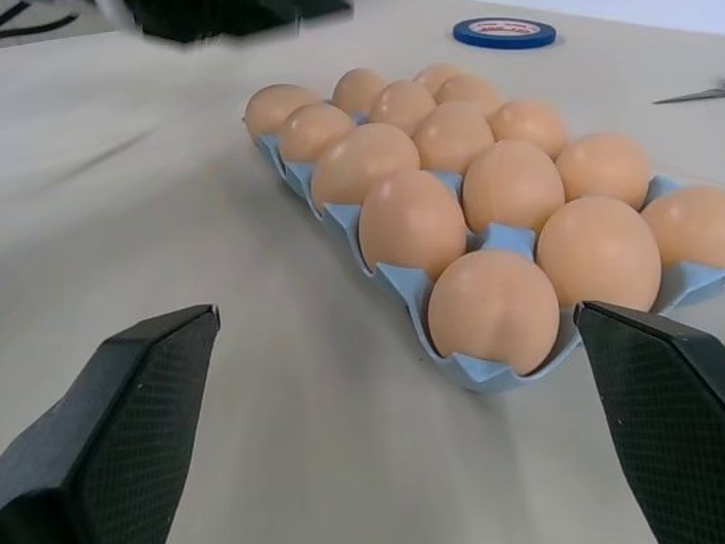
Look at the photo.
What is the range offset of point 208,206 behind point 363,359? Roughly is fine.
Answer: approx. 94 mm
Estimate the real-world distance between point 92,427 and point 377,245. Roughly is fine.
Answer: approx. 140 mm
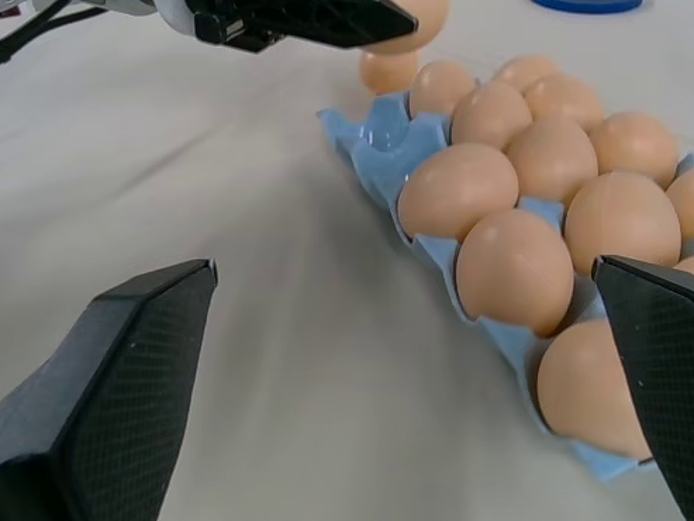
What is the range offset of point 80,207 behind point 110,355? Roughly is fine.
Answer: approx. 247 mm
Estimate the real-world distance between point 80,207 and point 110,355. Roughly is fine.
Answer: approx. 278 mm
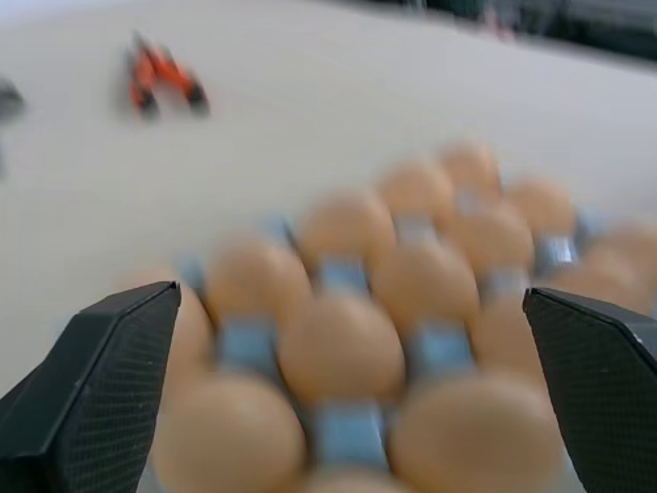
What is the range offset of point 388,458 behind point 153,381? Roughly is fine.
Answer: approx. 56 mm
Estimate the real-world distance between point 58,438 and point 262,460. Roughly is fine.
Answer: approx. 82 mm
